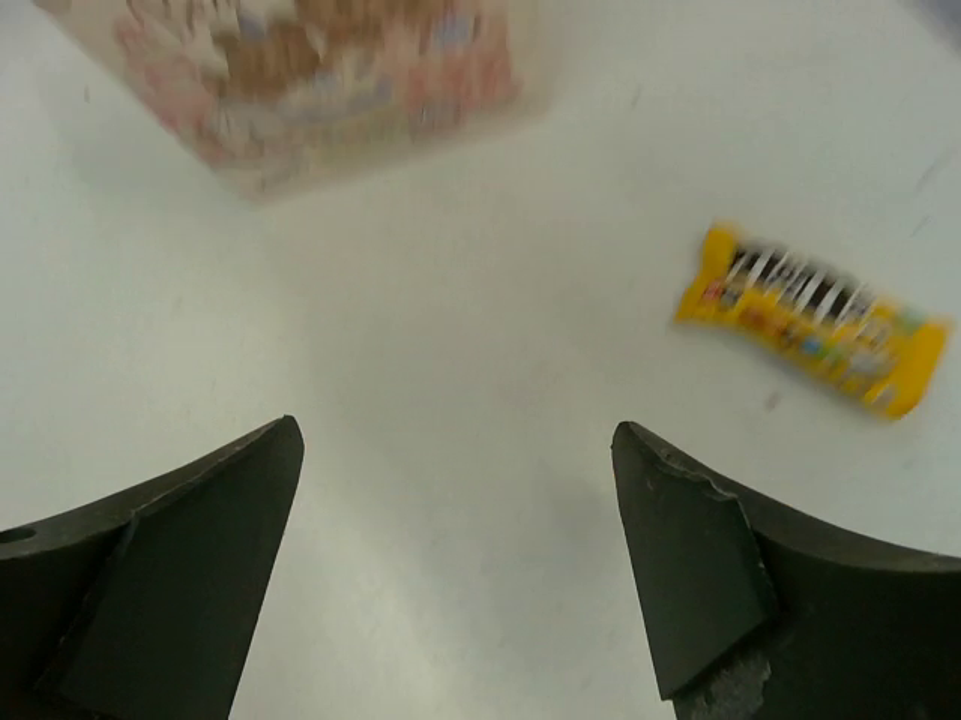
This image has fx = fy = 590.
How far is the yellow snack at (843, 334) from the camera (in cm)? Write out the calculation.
Physical span ≈ 12.5 cm
Endpoints: (702, 270), (931, 375)
Span in the image = √((931 - 702)² + (375 - 270)²) = 252 px
Depth = focal length · physical span / span in the image = 590 · 12.5 / 252 = 29.3 cm
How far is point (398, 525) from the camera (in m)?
0.338
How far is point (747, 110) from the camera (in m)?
0.361
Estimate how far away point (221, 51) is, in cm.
27.0
